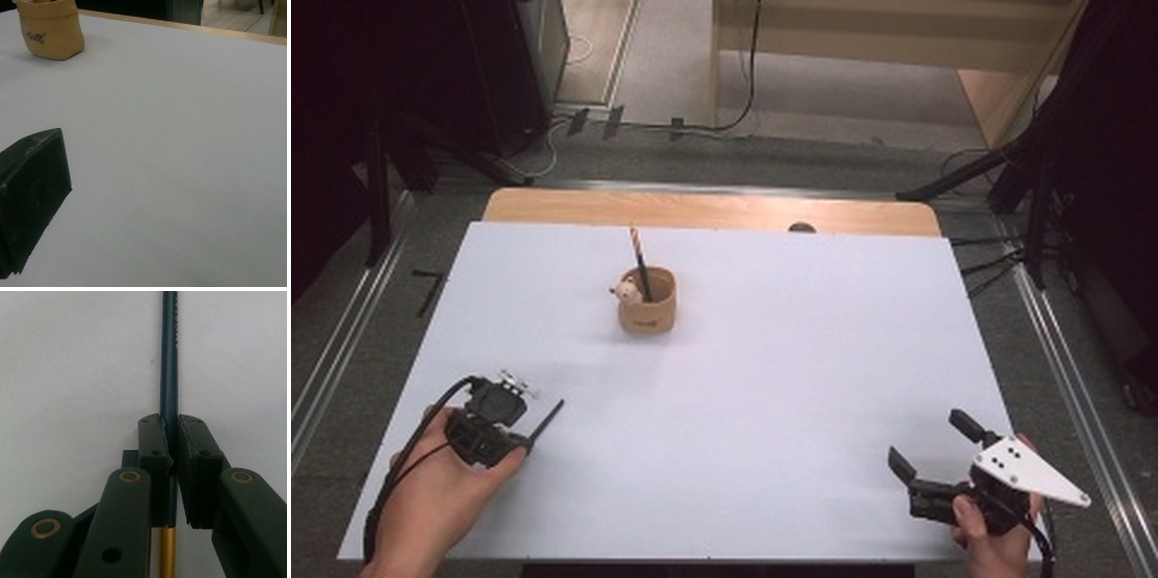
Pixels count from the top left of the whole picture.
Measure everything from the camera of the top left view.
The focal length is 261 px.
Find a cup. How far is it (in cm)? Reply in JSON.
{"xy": [50, 32], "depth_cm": 35.2}
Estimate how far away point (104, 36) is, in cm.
45.7
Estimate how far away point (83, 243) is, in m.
0.162
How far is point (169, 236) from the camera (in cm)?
16.4
